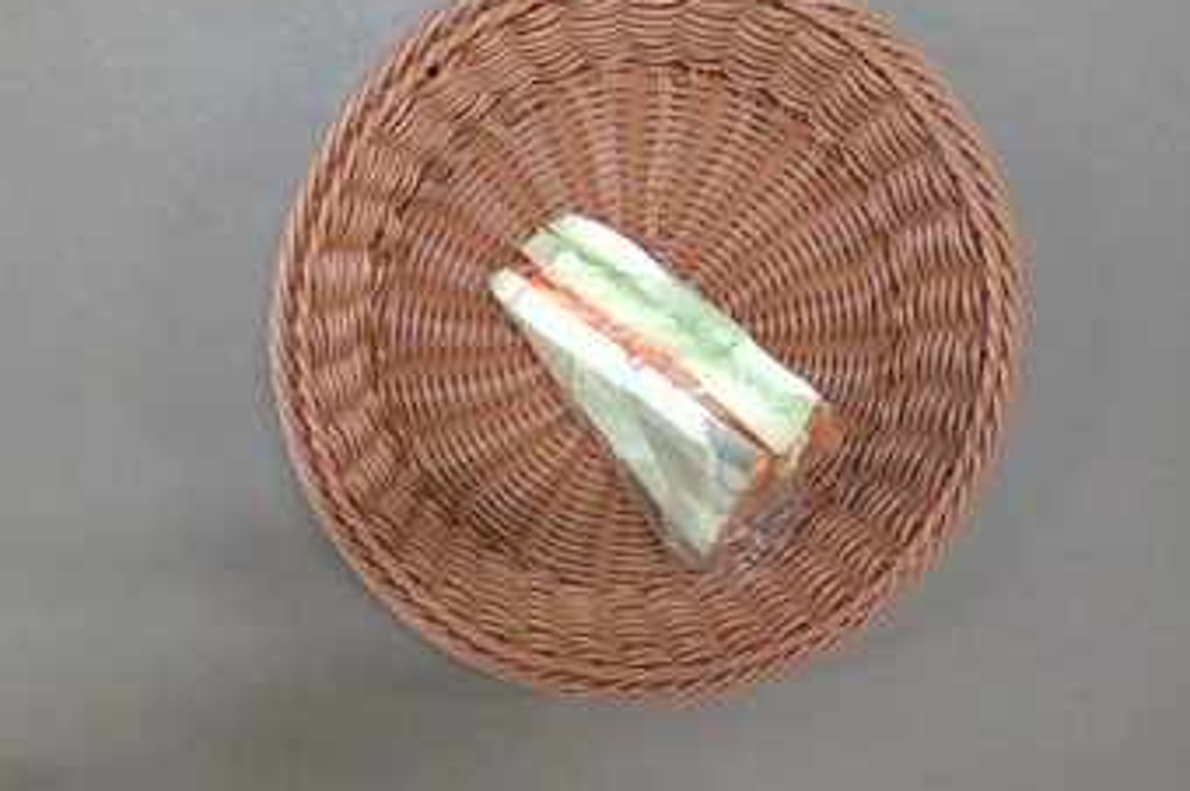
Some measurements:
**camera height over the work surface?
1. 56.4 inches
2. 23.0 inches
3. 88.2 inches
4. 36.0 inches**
2. 23.0 inches

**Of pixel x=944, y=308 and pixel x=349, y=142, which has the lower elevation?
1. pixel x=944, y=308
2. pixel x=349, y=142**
1. pixel x=944, y=308

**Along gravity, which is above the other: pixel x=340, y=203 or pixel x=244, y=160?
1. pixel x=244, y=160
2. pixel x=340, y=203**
2. pixel x=340, y=203

